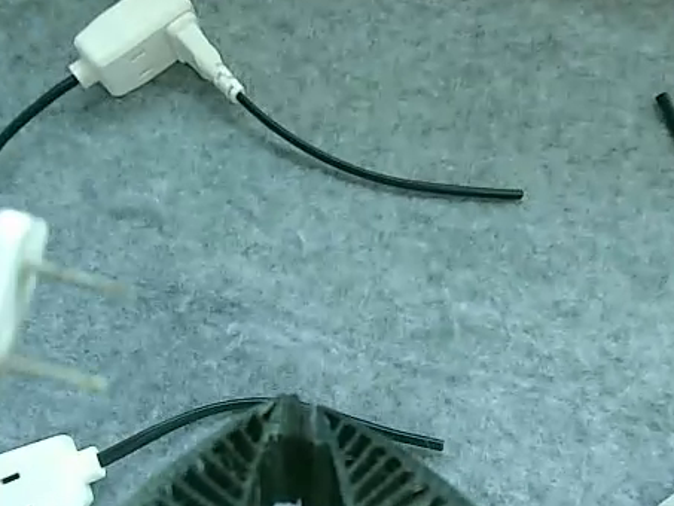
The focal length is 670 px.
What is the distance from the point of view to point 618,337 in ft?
0.85

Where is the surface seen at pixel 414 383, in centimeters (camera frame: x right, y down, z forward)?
(2.9, 5.0, 25.2)

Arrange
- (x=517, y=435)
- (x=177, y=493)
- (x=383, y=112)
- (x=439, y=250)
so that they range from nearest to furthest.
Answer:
(x=177, y=493) → (x=517, y=435) → (x=439, y=250) → (x=383, y=112)

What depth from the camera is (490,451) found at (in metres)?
0.24

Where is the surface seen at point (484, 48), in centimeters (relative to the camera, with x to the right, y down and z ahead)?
(6.7, -9.3, 30.7)

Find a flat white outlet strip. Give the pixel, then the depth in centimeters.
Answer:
(2, 503), 22.1 centimeters

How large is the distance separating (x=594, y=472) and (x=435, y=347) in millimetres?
73

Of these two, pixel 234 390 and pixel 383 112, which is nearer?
pixel 234 390

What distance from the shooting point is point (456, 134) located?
11.48 inches

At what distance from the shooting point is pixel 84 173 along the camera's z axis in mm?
285

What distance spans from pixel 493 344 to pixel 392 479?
16.6 centimetres

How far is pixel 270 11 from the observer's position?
1.038 ft

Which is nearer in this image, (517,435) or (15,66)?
(517,435)

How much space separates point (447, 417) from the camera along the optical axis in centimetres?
24.7

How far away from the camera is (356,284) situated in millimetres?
266

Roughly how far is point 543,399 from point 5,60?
0.27 meters

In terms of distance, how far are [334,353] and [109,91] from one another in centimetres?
14.9

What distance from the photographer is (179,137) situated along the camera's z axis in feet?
0.96
